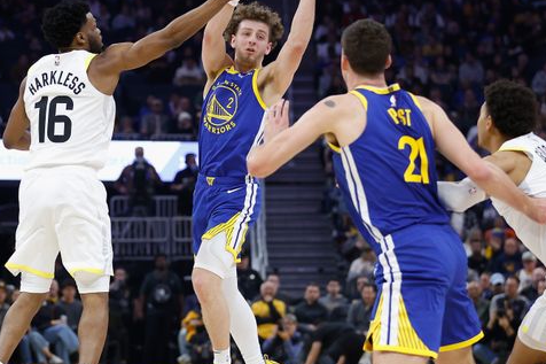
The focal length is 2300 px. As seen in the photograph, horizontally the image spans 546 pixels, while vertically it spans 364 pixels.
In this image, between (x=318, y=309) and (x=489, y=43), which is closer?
(x=318, y=309)

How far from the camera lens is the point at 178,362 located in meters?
33.0

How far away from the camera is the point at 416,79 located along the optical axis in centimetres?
4243

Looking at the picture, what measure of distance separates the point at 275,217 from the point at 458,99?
415cm

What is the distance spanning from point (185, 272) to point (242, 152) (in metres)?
22.6

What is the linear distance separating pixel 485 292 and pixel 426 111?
20619 millimetres

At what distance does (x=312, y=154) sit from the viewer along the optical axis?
42.9 metres

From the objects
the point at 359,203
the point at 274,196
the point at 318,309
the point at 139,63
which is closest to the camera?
the point at 359,203

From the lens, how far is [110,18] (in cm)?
4720

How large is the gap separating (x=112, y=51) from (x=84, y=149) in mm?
570

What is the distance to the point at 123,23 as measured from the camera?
153ft

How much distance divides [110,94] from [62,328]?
18.8 meters

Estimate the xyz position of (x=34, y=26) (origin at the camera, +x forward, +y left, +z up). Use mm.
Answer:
(46211, 4776, 3108)

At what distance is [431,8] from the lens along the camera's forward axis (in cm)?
4725

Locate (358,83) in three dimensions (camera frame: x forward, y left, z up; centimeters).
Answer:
(1012, -37, 43)

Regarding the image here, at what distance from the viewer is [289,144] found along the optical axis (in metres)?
9.67

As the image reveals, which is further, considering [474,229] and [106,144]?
[474,229]

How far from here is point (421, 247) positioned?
9.69 metres

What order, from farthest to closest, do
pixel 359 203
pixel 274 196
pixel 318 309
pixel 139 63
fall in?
pixel 274 196
pixel 318 309
pixel 139 63
pixel 359 203

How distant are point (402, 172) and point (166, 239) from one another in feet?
89.4

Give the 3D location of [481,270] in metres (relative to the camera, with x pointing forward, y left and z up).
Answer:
(32.10, -2.90, -1.23)

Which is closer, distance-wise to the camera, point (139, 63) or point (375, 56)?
point (375, 56)

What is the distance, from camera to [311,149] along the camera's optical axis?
1675 inches
